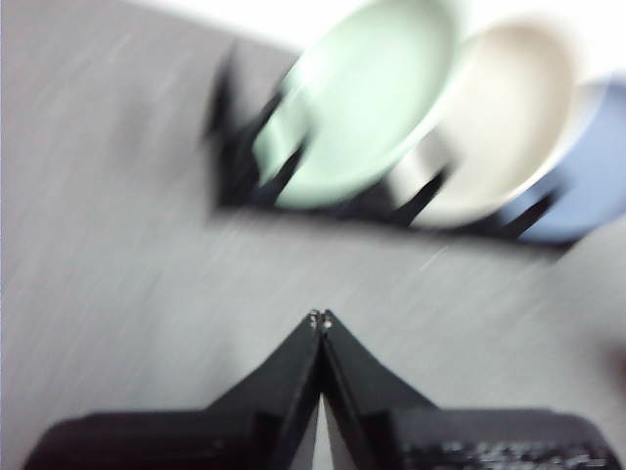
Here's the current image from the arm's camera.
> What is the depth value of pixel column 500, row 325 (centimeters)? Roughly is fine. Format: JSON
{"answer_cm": 41}
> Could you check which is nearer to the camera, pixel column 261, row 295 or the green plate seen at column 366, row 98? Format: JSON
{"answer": "pixel column 261, row 295"}
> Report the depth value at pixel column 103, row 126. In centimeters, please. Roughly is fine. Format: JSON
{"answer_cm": 41}
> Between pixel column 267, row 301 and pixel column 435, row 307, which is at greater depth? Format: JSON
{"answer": "pixel column 435, row 307"}
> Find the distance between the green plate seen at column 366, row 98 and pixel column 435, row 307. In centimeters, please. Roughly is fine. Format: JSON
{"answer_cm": 19}
